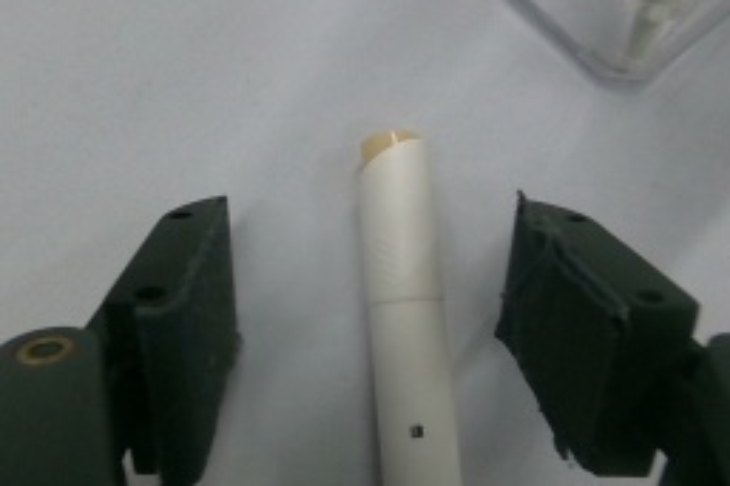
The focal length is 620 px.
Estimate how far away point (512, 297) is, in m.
0.097
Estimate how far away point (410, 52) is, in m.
0.113
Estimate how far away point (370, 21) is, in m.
0.113
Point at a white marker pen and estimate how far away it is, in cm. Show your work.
Location: (410, 379)
Edge pixels: (374, 394), (453, 387)
Size in pixels = sqrt((453 - 374)^2 + (394 - 387)^2) = 79 px
True size: about 1.3 cm
Depth = focal length * true size / size in pixels = 620 * 1.3 / 79 = 10.2 cm
